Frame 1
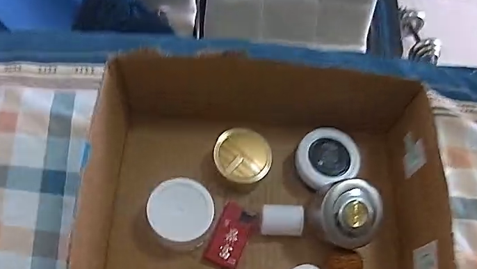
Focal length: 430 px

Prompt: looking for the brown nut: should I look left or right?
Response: right

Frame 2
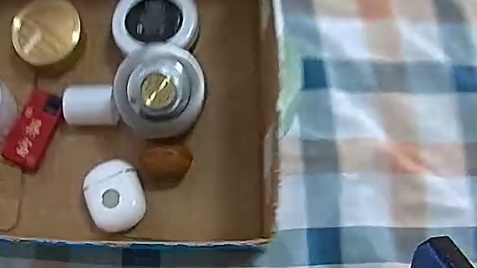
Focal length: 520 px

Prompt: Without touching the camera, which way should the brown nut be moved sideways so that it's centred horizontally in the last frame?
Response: right

